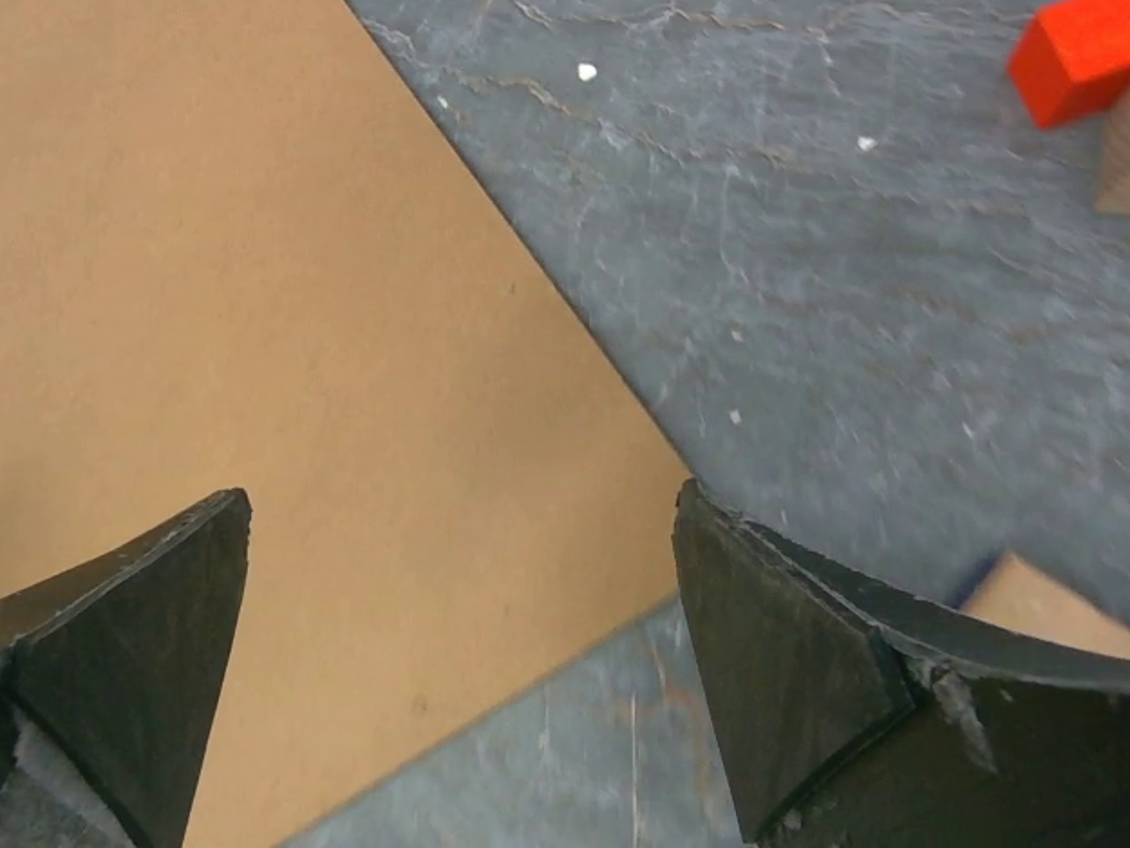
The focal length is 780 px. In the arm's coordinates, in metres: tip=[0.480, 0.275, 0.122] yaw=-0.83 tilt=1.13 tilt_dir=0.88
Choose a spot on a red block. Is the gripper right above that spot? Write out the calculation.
Red block: at (1096, 33)
Going straight down, the gripper lands at: (558, 540)
Gap right in the image ≈ 0.154 m
Gap up in the image ≈ 0.130 m
Image right, in the arm's axes = (cos(yaw), sin(yaw)) = (cos(-0.83), sin(-0.83)) = (0.675, -0.738)
Image up, in the arm's axes = (-sin(yaw), cos(yaw)) = (0.738, 0.675)
Move = gap right × image right + gap up × image up = 0.154 × (0.675, -0.738) + 0.130 × (0.738, 0.675) = (0.200, -0.026) m
Target = tip + move = (0.480, 0.275) + (0.200, -0.026) = (0.680, 0.249) m
Distance to move = √(0.200² + (-0.026)²) = 0.202 m
Lined up (within 0.02 m)? 0.202 ≥ 0.02, so no
